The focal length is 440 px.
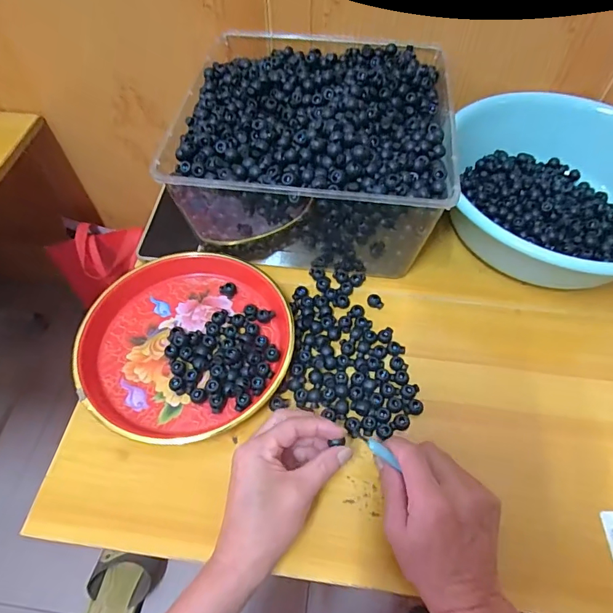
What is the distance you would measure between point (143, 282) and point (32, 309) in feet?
1.845

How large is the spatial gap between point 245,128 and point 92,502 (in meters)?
0.393

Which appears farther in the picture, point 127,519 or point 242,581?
point 127,519

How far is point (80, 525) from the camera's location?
1.288ft

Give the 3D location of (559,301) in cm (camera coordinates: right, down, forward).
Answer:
(29.0, -0.5, 50.1)

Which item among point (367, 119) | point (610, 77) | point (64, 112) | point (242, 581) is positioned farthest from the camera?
point (64, 112)

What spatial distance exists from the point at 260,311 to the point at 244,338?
37 millimetres

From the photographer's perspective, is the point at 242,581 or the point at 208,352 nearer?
the point at 242,581

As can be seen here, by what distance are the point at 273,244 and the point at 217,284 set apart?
0.269 feet

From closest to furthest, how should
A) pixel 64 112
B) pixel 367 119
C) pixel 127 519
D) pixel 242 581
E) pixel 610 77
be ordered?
pixel 242 581 → pixel 127 519 → pixel 367 119 → pixel 610 77 → pixel 64 112

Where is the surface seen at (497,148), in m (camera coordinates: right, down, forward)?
(0.257, -0.212, 0.588)

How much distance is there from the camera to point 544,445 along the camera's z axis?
43.1 cm

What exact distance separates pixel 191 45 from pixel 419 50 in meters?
0.286

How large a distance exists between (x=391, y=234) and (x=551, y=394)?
0.232 m

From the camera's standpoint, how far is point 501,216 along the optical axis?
1.775 feet

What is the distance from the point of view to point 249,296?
1.660 ft

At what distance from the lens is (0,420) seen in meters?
0.875

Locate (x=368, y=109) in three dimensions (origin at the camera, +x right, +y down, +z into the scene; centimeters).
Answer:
(6.7, -20.9, 46.5)

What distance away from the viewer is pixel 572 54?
510 mm

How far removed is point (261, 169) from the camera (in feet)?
1.394

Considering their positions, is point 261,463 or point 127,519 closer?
point 261,463

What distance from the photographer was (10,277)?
33.98 inches

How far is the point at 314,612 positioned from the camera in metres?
0.737
